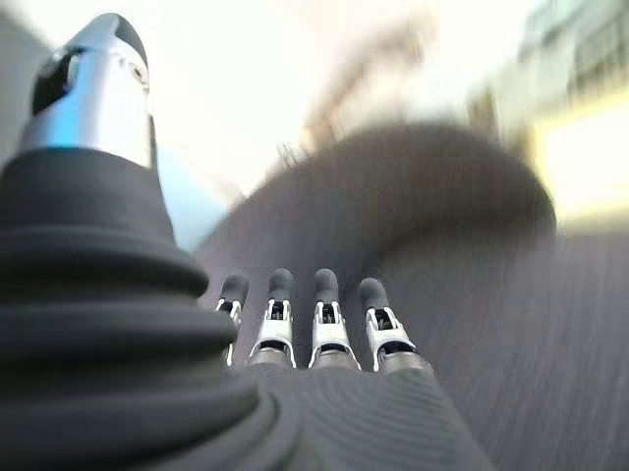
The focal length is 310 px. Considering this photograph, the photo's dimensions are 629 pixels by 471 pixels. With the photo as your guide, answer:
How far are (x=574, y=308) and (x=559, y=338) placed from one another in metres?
0.040

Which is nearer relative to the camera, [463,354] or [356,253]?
[463,354]

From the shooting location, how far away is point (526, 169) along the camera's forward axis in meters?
0.506

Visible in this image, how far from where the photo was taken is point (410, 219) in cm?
66.7

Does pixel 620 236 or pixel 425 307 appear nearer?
pixel 620 236

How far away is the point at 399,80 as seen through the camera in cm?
184.7

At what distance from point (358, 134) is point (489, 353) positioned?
0.459 meters

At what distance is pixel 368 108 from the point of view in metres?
1.843

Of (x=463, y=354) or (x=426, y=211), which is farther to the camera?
(x=426, y=211)

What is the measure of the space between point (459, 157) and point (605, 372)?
1.205 ft

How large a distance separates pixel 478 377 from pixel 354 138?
0.479m

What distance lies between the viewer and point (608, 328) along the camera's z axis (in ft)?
1.062

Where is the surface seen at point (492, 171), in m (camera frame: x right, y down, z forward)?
(0.342, -0.082, 0.538)

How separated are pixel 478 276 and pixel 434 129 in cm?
26.8

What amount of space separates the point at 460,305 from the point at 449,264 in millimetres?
98

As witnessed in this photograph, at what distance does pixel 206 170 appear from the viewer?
161.9cm

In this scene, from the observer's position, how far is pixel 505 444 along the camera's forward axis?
31.8 cm

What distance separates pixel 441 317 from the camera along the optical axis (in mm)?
490

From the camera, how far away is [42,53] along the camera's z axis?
2.493 ft

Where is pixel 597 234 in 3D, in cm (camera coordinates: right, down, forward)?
(38.4, 1.9, 40.0)

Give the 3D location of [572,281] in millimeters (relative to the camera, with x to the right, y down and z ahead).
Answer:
(338, 75, 383)
